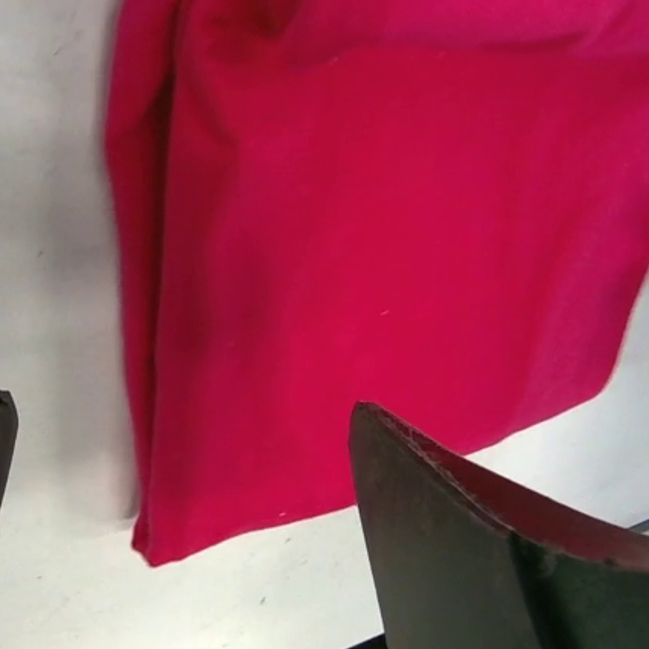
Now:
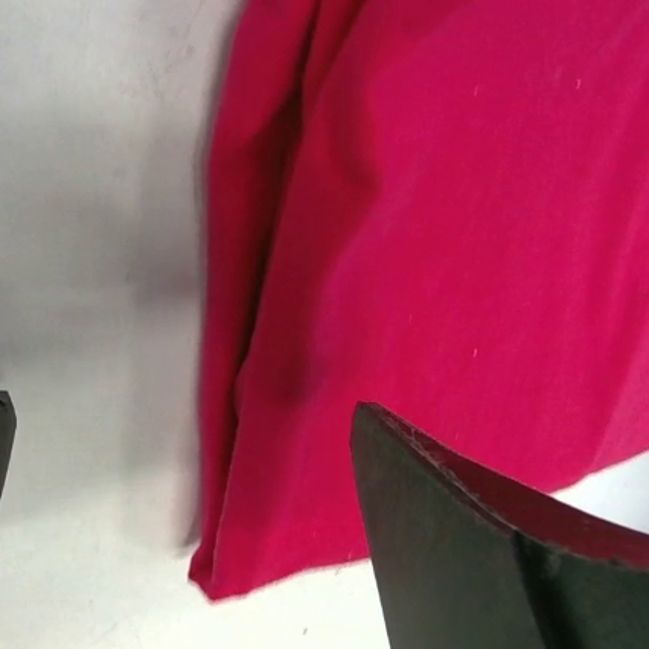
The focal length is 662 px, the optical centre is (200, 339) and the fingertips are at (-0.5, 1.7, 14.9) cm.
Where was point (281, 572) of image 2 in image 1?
[212, 535]
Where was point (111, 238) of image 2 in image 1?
[21, 211]
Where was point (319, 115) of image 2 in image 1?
[191, 89]
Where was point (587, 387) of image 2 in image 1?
[501, 347]
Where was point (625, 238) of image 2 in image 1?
[525, 199]
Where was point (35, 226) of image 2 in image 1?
out of view
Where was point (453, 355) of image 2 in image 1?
[359, 318]
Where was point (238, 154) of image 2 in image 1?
[133, 128]
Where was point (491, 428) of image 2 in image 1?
[409, 387]
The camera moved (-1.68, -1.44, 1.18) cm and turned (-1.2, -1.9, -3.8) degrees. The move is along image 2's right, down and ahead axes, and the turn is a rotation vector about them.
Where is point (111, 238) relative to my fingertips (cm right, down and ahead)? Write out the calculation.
Same point in image 1: (21, 211)
Lens distortion: small
Without the rotation = (21, 211) rotated by (1.2, 1.9, 3.8) degrees = (53, 187)
Shift in x = 53 - 111 = -58 px
Pixels from centre = 53 - 200 = -147 px
Depth = (focal length * move right - pixels from centre * move ahead) / shift = (662 * (-1.68) - (-147) * 1.18) / (-58) = (-1112.16 - (-173.46)) / (-58) = -938.7 / (-58) = 16.2 cm
Right of the camera = (x - centre x) * depth / focal length = (111 - 200) * 16.2 / 662 = -2.2 cm
Down from the camera = (y - centre y) * depth / focal length = (238 - 339) * 16.2 / 662 = -2.5 cm
Offset = (right, down, depth) - fingertips = (-2.2, -2.5, 16.2) - (-0.5, 1.7, 14.9) = (-1.7, -4.2, 1.3) cm
Is that point where the fingertips would close? no
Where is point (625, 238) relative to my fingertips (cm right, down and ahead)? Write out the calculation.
Same point in image 1: (525, 199)
Lens distortion: small
Without the rotation = (525, 199) rotated by (1.2, 1.9, 3.8) degrees = (563, 205)
Shift in x = 563 - 625 = -62 px
Pixels from centre = 563 - 200 = 363 px
Depth = (focal length * move right - pixels from centre * move ahead) / shift = (662 * (-1.68) - 363 * 1.18) / (-62) = (-1112.16 - 428.34) / (-62) = -1540.5 / (-62) = 24.8 cm
Right of the camera ~ 16.1 cm
Down from the camera ~ -3.8 cm
Offset = (right, down, depth) - fingertips = (16.1, -3.8, 24.8) - (-0.5, 1.7, 14.9) = (16.6, -5.5, 9.9) cm
Is that point where the fingertips would close? no
